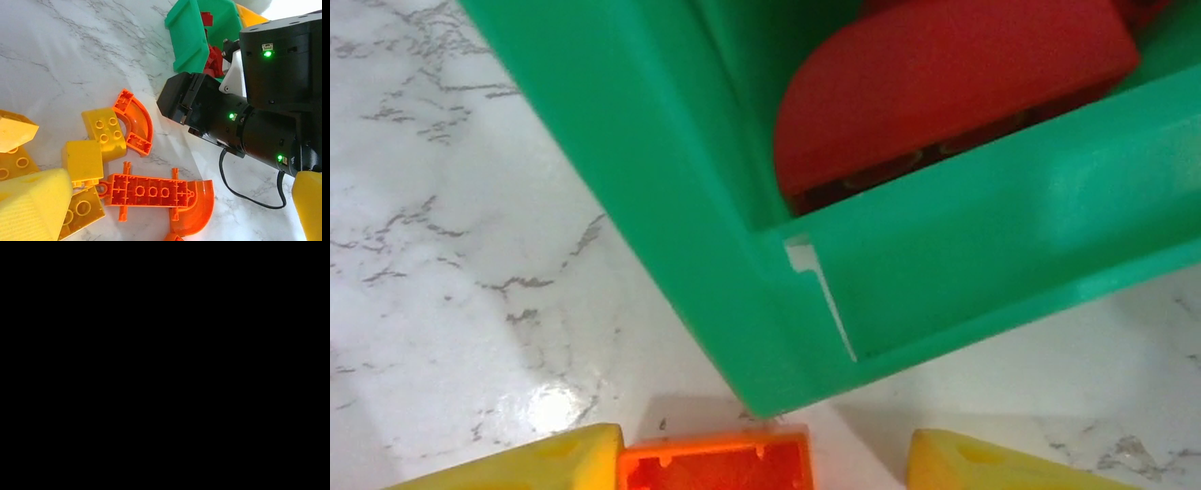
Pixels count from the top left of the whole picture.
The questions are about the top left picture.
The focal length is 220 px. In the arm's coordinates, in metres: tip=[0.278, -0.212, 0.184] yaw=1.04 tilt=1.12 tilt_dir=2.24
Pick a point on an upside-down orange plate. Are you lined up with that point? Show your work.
Upside-down orange plate: at (149, 195)
Going straight down, the gripper lands at: (84, 203)
Error right in the image: about 0.066 m
Error up in the image: about 0.013 m
Image right, in the arm's axes = (cos(yaw), sin(yaw)) = (cos(1.04), sin(1.04)) = (0.506, 0.862)
Image up, in the arm's axes = (-sin(yaw), cos(yaw)) = (-0.862, 0.506)
Move = error right * image right + error up * image up = 0.066 * (0.506, 0.862) + 0.013 * (-0.862, 0.506) = (0.022, 0.063) m
New position = tip + move = (0.278, -0.212) + (0.022, 0.063) = (0.300, -0.149) m
Length of the move = sqrt(0.022^2 + 0.063^2) = 0.067 m
Lined up (within 0.02 m)? 0.067 >= 0.02, so no
